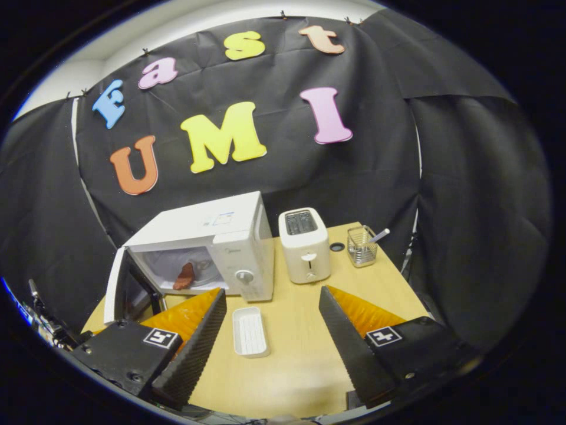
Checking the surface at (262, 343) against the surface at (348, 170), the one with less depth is the surface at (262, 343).
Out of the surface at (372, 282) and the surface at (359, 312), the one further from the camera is the surface at (372, 282).
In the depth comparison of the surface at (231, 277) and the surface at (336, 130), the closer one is the surface at (231, 277).
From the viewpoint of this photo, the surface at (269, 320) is 41 centimeters away.
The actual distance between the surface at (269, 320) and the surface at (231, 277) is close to 17 centimeters.
